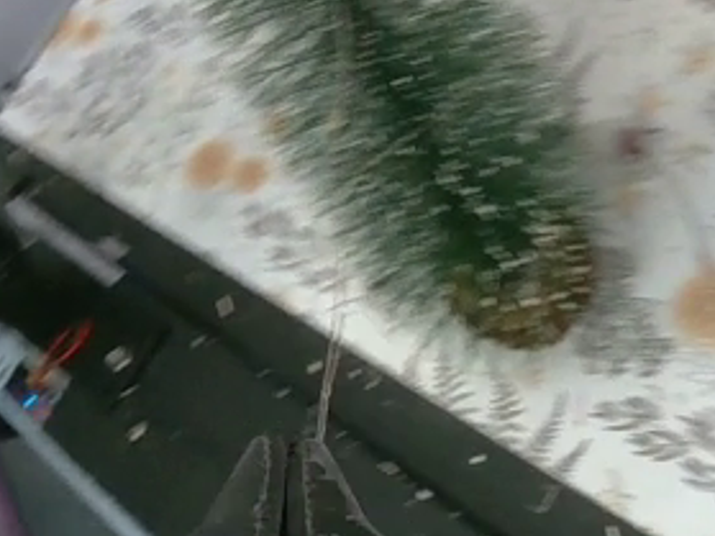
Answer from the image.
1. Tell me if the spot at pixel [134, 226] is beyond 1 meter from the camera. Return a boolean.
false
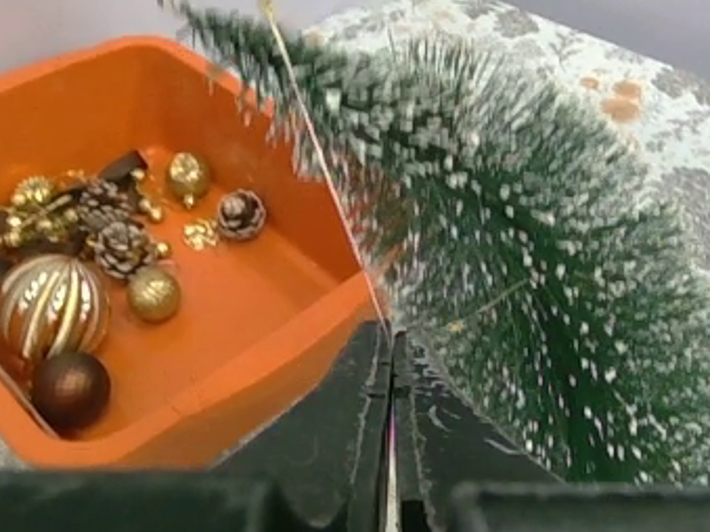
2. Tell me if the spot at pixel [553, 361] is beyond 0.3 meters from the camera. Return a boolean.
false
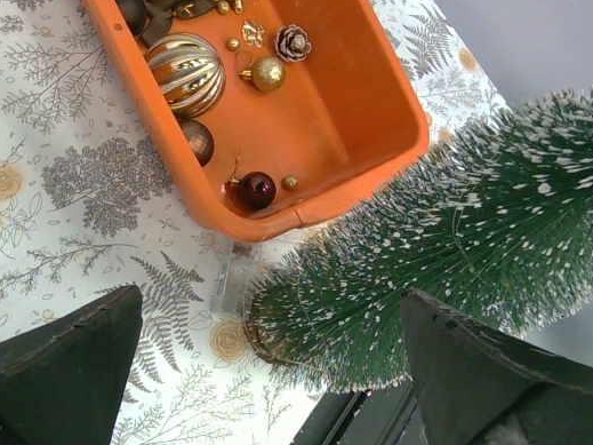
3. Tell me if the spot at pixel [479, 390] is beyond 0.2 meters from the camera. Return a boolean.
false
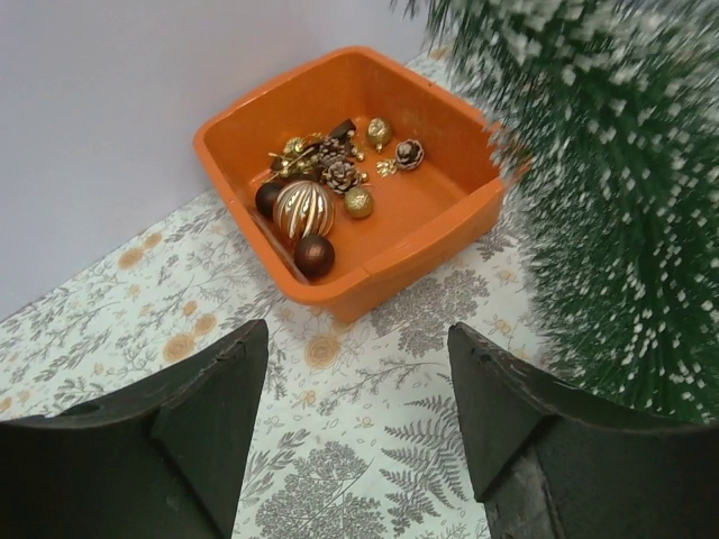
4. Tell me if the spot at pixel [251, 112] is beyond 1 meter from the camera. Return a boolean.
false
